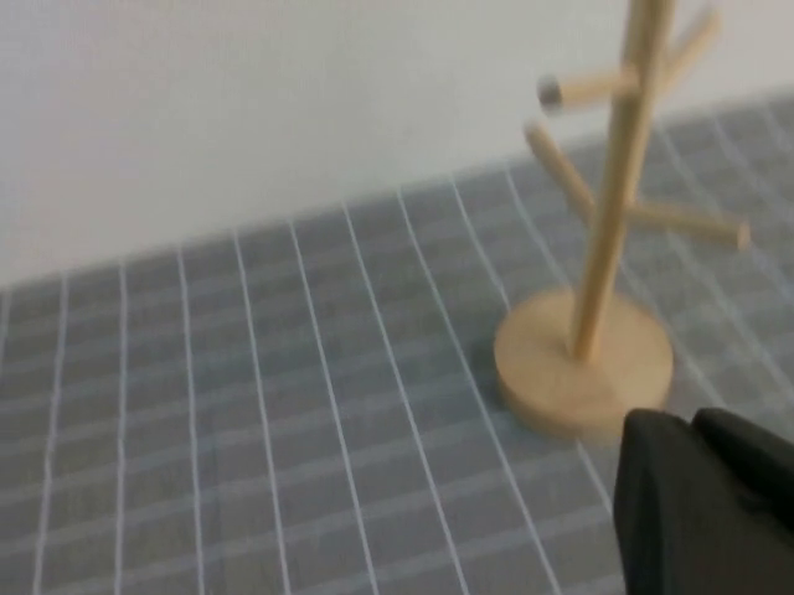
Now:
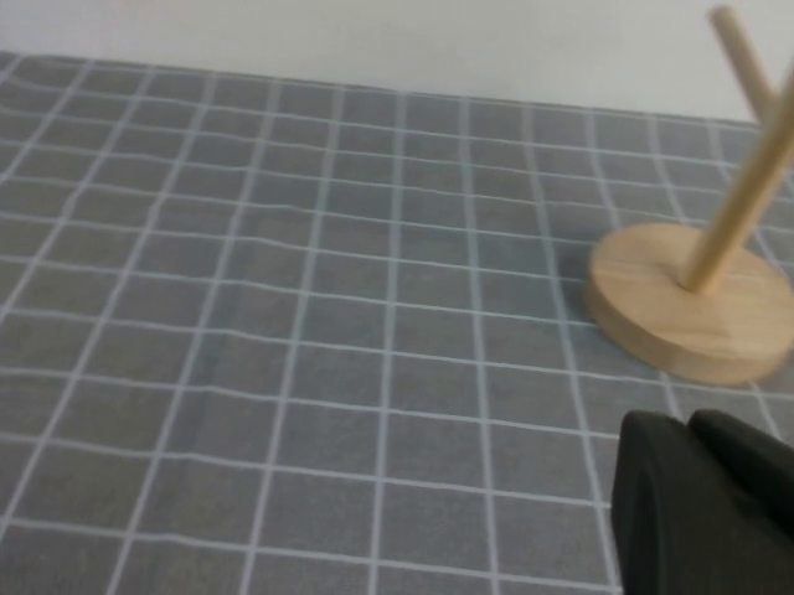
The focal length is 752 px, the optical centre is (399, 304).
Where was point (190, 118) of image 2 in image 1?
[117, 327]
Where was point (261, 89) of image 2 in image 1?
[167, 273]
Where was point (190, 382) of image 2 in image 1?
out of view
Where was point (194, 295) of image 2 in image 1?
[183, 520]
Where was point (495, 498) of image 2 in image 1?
out of view
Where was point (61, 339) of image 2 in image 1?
out of view
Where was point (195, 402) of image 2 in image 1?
out of view
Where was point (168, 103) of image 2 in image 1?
[88, 319]
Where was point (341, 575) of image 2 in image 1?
out of view
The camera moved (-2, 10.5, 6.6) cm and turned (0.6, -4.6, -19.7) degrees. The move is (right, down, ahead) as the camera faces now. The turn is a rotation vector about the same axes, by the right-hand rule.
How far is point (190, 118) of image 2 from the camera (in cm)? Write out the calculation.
Match in image 1: (117, 327)
Lens distortion: small
Corrected for the turn = (117, 327) rotated by (-0.6, 4.6, 19.7) degrees = (190, 250)
Disparity in y = 250 − 118 = 132 px
Pixels from centre = 250 − 304 = -54 px
Depth = (focal length × move down − pixels from centre × move ahead) / disparity = (752 × 10.5 − (-54) × 6.6) / 132 = (7896 − (-356.4)) / 132 = 8252.4 / 132 = 62.5 cm
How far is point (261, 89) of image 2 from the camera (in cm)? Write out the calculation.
Match in image 1: (167, 273)
Lens distortion: small
Corrected for the turn = (167, 273) rotated by (-0.6, 4.6, 19.7) degrees = (253, 217)
Disparity in y = 217 − 89 = 128 px
Pixels from centre = 217 − 304 = -87 px
Depth = (focal length × move down − pixels from centre × move ahead) / disparity = (752 × 10.5 − (-87) × 6.6) / 128 = (7896 − (-574.2)) / 128 = 8470.2 / 128 = 66.2 cm
